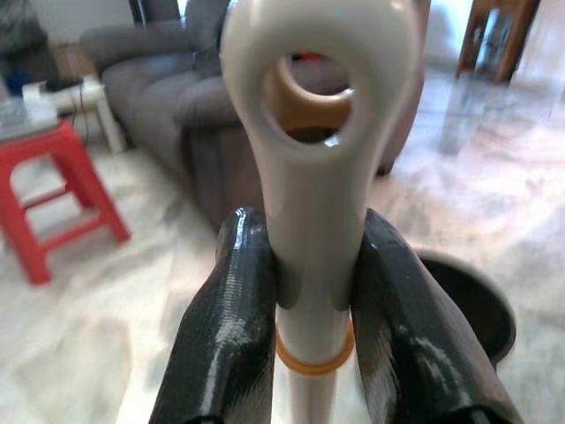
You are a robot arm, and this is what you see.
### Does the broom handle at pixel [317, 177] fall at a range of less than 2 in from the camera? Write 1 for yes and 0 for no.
0

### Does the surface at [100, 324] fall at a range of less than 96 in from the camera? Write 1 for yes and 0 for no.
1

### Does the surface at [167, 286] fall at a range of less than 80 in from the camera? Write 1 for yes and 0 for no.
1

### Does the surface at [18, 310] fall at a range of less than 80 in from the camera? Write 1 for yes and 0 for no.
1

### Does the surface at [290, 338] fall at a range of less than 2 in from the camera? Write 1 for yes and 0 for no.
0

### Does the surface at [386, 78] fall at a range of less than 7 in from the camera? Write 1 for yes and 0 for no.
1

